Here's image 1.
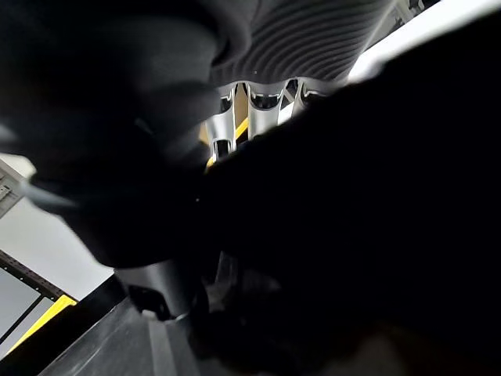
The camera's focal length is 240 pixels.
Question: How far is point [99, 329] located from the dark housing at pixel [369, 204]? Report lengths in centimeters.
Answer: Around 10.9 centimeters

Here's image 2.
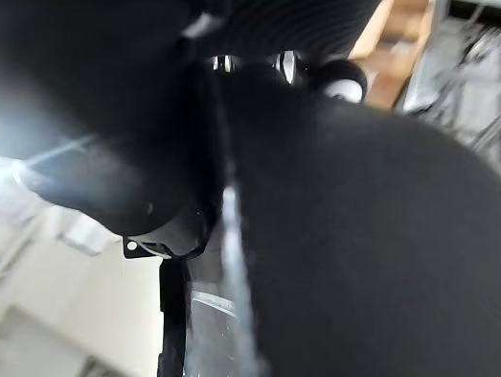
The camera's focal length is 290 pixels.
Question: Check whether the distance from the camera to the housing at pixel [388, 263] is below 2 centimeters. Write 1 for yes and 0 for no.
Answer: 0

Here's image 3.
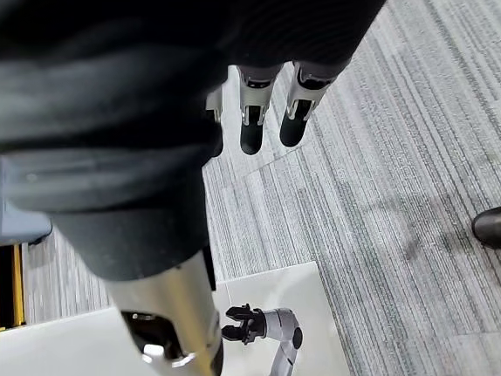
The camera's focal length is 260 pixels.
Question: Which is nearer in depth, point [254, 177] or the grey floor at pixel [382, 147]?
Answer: The grey floor at pixel [382, 147]

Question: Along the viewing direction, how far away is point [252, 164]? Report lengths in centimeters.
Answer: Around 73.1 centimeters

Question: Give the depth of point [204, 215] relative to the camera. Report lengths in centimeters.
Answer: Around 6.5 centimeters

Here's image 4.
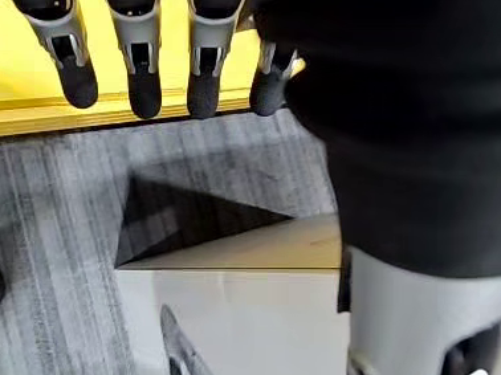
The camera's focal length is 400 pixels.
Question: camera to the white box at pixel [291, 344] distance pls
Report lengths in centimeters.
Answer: Around 25.1 centimeters

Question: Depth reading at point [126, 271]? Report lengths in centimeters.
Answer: Around 50.4 centimeters

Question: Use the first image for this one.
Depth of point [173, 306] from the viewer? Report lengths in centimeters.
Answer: Around 8.2 centimeters

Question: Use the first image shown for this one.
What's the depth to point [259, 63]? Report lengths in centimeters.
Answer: Around 6.3 centimeters

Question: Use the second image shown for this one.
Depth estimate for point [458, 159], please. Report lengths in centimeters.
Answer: Around 6.7 centimeters

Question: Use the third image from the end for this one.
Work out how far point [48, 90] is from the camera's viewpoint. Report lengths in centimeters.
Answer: Around 4.3 centimeters

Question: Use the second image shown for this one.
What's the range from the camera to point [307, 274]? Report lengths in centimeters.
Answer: Around 4.8 centimeters

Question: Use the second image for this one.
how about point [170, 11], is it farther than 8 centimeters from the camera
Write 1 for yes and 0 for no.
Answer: 0

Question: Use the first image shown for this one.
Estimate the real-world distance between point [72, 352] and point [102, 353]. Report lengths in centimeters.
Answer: Around 1.1 centimeters

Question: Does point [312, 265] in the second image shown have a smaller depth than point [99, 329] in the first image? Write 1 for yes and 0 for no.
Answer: 1

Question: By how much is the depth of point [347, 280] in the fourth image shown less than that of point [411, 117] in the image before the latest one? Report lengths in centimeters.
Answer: 46.6 centimeters

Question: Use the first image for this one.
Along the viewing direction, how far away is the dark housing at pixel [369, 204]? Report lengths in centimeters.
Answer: Around 7.1 centimeters

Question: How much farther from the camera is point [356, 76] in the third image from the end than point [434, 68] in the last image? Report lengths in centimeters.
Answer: 4.1 centimeters

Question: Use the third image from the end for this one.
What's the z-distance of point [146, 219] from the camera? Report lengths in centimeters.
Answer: Around 6.5 centimeters

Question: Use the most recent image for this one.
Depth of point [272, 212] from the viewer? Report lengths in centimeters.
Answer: Around 67.7 centimeters

